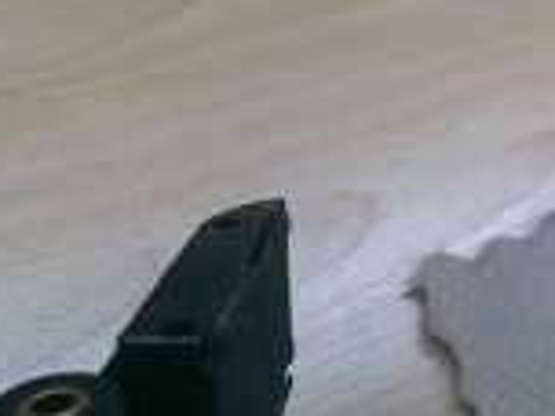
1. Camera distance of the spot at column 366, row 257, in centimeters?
15.5 centimeters
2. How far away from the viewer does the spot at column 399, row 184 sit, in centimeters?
16.4 centimeters
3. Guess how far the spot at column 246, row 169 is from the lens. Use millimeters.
164 millimeters
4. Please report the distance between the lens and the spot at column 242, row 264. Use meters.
0.086 meters
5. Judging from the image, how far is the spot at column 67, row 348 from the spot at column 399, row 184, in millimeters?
71 millimeters
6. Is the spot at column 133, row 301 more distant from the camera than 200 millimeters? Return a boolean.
False
